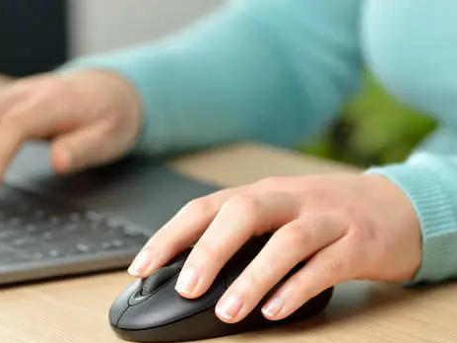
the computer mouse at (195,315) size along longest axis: 103 mm
